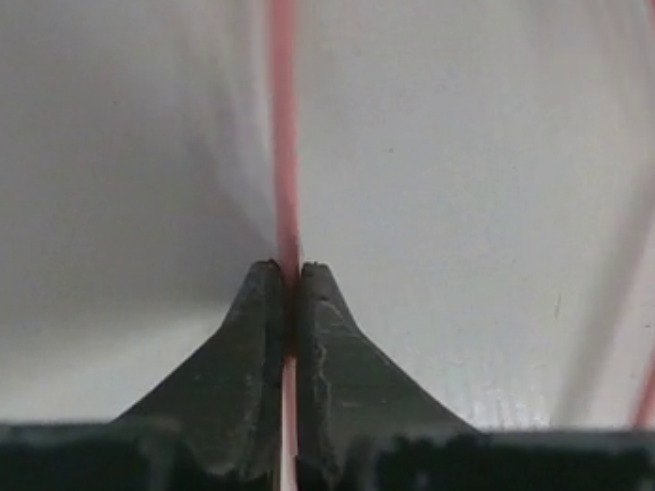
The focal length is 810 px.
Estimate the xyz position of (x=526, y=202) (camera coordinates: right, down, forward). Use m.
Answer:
(0.044, -0.010, 0.183)

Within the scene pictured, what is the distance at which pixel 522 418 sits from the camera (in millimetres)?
196

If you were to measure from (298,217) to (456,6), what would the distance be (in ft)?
0.18

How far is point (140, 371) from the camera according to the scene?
0.15 m

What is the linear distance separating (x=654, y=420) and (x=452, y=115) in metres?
0.11

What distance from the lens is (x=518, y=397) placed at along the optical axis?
19.4 centimetres

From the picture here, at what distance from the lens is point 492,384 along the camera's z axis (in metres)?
0.19

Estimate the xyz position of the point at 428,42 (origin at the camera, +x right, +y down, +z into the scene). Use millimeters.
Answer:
(20, -41, 161)

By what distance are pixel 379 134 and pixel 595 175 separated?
0.205 feet

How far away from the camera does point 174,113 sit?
0.454ft

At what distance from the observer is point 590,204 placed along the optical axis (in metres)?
0.19

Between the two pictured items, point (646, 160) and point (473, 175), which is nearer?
point (473, 175)

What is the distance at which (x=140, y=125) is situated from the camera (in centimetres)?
13.6

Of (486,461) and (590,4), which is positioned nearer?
(486,461)

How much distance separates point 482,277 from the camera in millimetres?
181

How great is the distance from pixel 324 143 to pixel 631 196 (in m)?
0.09

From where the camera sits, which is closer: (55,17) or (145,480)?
(145,480)

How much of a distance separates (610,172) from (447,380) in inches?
2.52

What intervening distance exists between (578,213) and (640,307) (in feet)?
0.12

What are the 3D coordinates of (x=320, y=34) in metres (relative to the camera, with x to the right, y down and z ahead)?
(-0.001, -0.040, 0.149)

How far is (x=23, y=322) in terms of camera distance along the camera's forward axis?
0.438 feet

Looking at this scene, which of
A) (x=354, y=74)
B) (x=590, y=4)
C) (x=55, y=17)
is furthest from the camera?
(x=590, y=4)

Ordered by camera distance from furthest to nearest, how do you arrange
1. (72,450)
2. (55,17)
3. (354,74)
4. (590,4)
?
(590,4) → (354,74) → (55,17) → (72,450)
